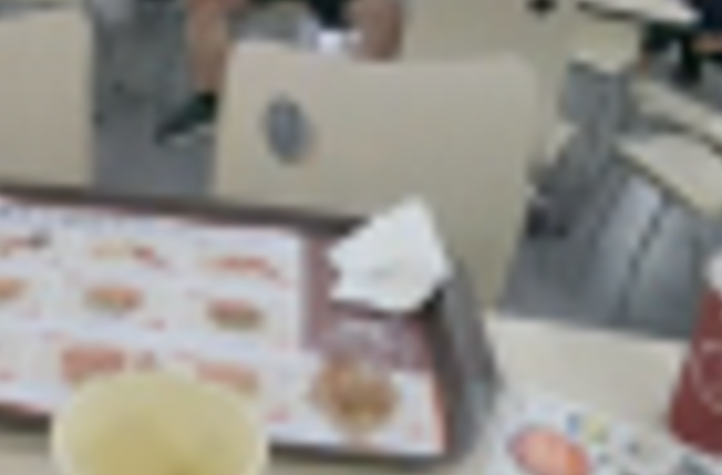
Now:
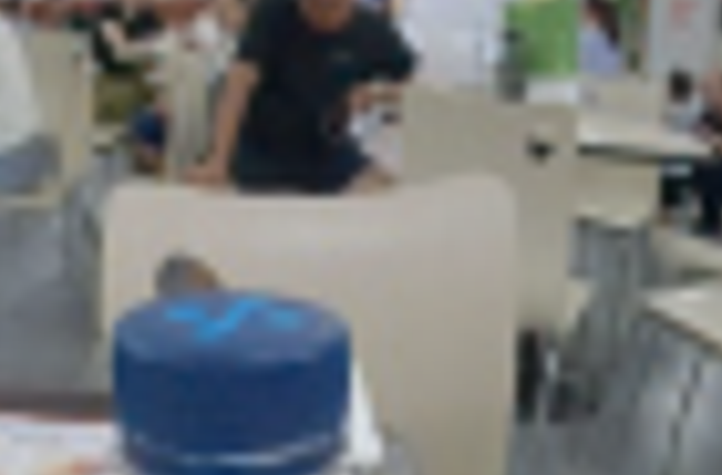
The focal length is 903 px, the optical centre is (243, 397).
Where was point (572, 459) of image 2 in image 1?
[541, 273]
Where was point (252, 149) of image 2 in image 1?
out of view
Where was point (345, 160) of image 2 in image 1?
out of view
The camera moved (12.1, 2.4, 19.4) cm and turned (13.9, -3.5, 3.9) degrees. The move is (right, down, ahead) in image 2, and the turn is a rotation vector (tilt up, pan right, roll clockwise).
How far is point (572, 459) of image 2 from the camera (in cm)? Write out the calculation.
Same point in image 1: (541, 273)
Lens distortion: too large to triangulate
Depth ≈ 221.9 cm
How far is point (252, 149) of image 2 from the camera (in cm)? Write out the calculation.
Same point in image 1: out of view, so can't triangulate
Depth ≈ 251.8 cm
